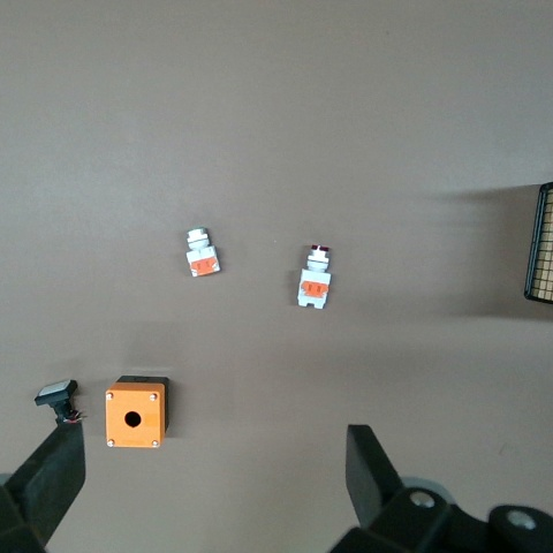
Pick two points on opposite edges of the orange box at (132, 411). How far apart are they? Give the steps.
Physical size ≈ 7.9 cm
Edges: (106, 411), (167, 411)
Size in pixels = 167 - 106 = 61 px
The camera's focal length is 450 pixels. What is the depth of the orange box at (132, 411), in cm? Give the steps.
Depth = focal length * physical size / size in pixels = 450 * 7.9 / 61 = 58.3 cm
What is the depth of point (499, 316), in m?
0.618
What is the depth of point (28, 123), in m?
0.606
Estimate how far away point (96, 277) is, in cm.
62.6
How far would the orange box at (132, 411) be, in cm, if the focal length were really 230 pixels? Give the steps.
Depth = focal length * physical size / size in pixels = 230 * 7.9 / 61 = 29.8 cm
